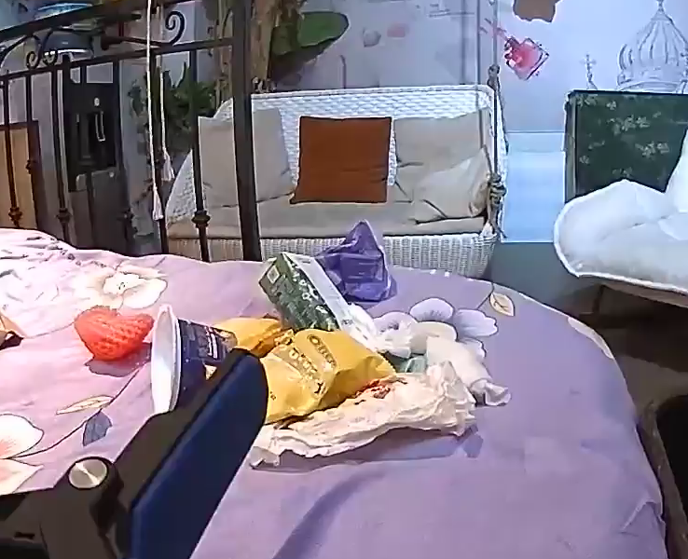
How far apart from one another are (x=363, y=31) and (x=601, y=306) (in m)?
1.926

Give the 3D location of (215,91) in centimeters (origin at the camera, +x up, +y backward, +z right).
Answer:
(81.7, -248.8, -61.5)

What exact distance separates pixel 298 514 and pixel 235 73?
100.3cm

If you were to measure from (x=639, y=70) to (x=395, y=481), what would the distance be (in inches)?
106.26

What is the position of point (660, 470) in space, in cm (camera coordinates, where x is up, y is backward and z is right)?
(-14.5, -34.9, 21.3)

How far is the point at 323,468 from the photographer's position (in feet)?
1.196

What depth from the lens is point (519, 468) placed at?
1.120 feet

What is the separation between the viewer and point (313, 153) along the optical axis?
7.164 ft

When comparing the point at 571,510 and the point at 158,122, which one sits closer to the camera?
the point at 571,510

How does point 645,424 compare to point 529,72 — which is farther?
point 529,72

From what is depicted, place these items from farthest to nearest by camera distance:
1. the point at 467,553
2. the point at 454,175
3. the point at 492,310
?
the point at 454,175, the point at 492,310, the point at 467,553

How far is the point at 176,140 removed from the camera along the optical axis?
8.853ft

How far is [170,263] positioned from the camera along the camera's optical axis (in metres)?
0.861

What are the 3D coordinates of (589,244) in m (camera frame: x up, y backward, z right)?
(0.083, -1.377, 0.626)

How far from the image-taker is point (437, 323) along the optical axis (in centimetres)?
57.2

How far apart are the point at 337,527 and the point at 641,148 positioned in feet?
7.438

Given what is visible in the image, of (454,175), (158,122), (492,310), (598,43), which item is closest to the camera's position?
(492,310)

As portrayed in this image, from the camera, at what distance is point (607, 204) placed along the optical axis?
1.423 metres

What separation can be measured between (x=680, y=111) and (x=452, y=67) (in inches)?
45.06

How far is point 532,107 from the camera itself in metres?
2.601

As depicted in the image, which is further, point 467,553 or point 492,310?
point 492,310

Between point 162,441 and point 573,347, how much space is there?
0.465 m

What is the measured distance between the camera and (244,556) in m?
0.289
